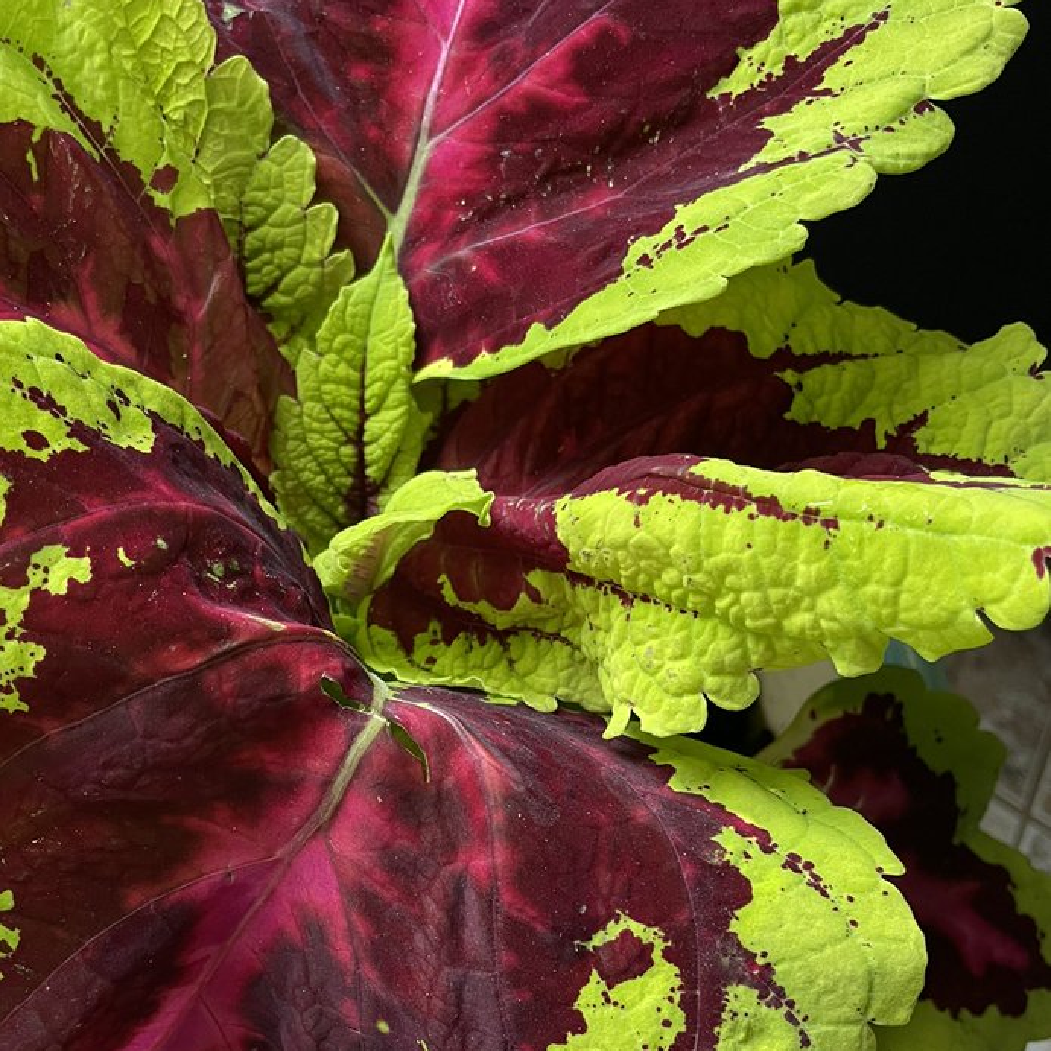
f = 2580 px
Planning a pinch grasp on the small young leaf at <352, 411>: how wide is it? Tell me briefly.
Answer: The small young leaf at <352, 411> has a width of 23 millimetres.
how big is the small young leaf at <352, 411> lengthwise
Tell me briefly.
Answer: The longest side of the small young leaf at <352, 411> is approximately 50 millimetres.
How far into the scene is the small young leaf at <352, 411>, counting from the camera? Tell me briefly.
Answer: The small young leaf at <352, 411> sits 414 millimetres from the camera.
